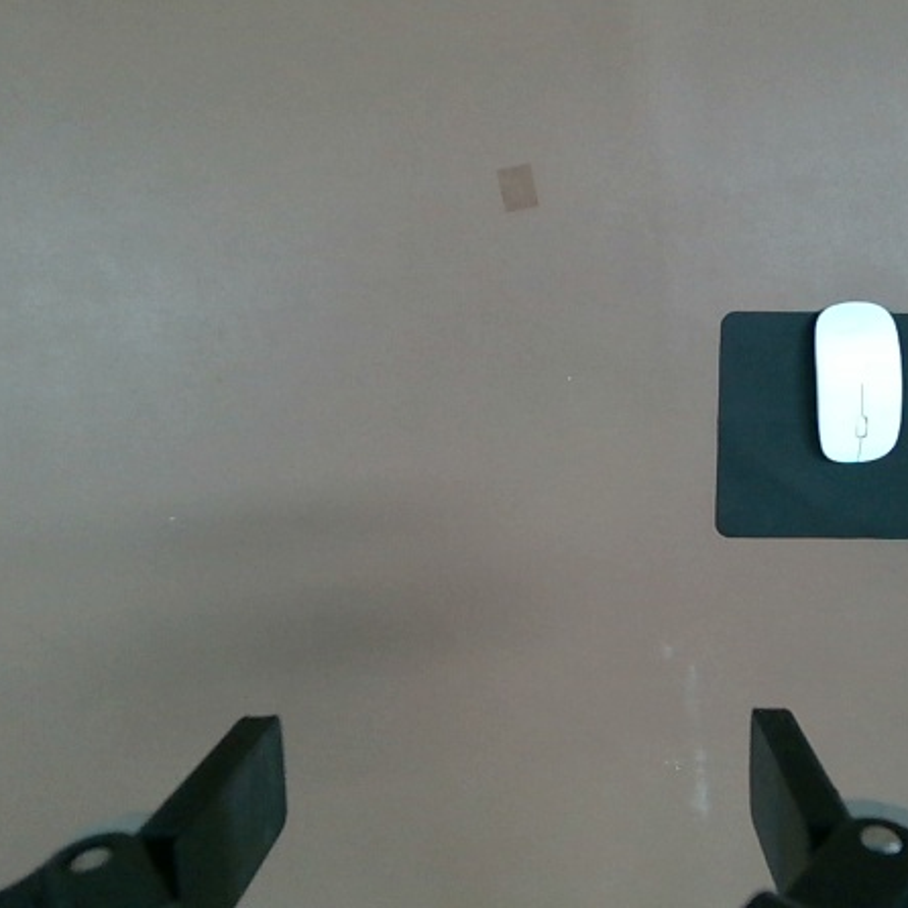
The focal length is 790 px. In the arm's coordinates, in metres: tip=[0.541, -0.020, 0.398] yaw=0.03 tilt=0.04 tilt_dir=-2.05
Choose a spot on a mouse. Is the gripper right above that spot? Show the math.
Mouse: pixel (856, 336)
Where the gripper would land: (567, 445)
Offset right in the picture ~ 0.200 m
Offset up in the picture ~ 0.074 m
Picture right, in the arm's axes = (cos(yaw), sin(yaw)) = (cos(0.03), sin(0.03)) = (1.000, 0.030)
Picture up, in the arm's axes = (-sin(yaw), cos(yaw)) = (-0.030, 1.000)
Move = offset right * picture right + offset up * picture up = 0.200 * (1.000, 0.030) + 0.074 * (-0.030, 1.000) = (0.198, 0.080) m
New position = tip + move = (0.541, -0.020) + (0.198, 0.080) = (0.739, 0.060) m
Length of the move = sqrt(0.198**2 + 0.080**2) = 0.214 m
Lined up (within 0.02 m)? 0.214 >= 0.02, so no
